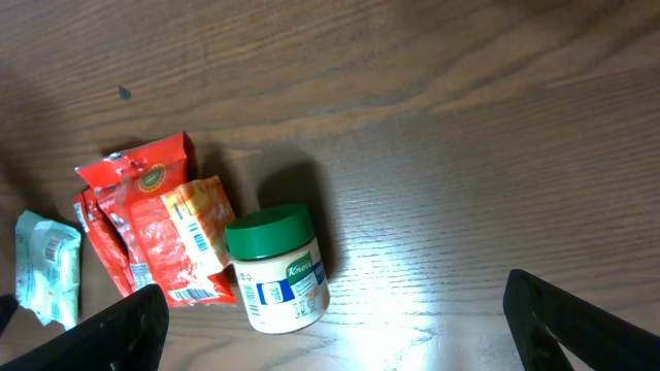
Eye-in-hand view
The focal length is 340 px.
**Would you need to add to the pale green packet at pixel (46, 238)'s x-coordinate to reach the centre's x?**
Yes

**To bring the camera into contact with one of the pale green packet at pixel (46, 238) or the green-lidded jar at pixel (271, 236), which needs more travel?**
The pale green packet

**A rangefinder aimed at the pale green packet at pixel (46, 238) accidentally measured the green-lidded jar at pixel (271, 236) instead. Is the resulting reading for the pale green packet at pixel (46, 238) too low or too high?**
Too low

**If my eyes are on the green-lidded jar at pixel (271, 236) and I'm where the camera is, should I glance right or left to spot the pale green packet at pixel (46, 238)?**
Left

